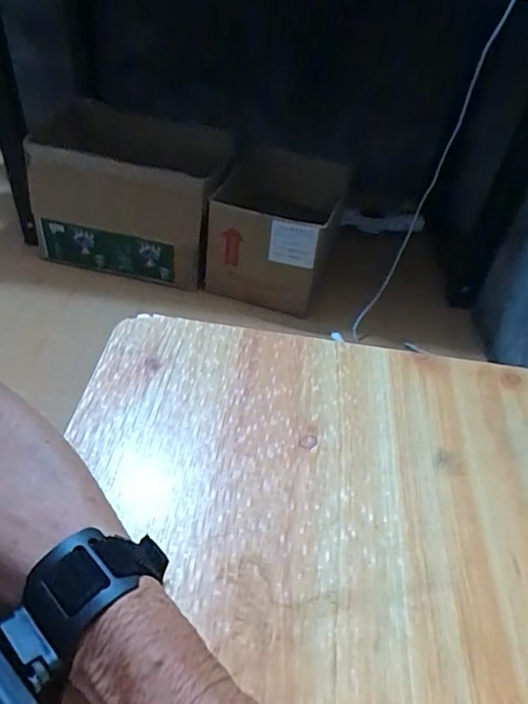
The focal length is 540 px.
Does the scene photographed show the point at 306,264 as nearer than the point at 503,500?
No

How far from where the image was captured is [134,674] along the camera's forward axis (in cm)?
19.4

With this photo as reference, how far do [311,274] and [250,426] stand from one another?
916 millimetres

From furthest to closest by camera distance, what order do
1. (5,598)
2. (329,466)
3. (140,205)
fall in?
1. (140,205)
2. (329,466)
3. (5,598)

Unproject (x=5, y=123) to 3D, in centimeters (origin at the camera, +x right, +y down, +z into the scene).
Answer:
(-63.4, -56.1, 132.7)

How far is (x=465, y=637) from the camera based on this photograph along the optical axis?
0.895ft

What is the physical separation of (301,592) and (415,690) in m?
0.067

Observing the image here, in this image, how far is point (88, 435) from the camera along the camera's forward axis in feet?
1.079

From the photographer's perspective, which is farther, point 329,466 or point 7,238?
point 7,238

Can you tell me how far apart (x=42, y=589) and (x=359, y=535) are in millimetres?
170

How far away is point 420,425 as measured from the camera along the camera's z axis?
14.71 inches

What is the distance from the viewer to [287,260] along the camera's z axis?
1.238 metres

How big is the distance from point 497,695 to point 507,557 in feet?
0.255

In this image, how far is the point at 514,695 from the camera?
252mm

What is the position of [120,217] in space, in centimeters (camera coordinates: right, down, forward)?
(-33.6, -31.6, 126.8)

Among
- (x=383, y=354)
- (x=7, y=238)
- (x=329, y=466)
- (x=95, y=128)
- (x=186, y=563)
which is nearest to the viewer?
(x=186, y=563)

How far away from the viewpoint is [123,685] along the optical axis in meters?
0.196

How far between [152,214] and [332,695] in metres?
1.135

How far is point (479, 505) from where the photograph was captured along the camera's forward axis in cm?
33.3

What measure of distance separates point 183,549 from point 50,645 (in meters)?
0.105

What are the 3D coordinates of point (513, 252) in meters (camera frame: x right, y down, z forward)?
(0.530, -0.211, 1.151)

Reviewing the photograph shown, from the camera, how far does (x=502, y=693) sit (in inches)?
9.94
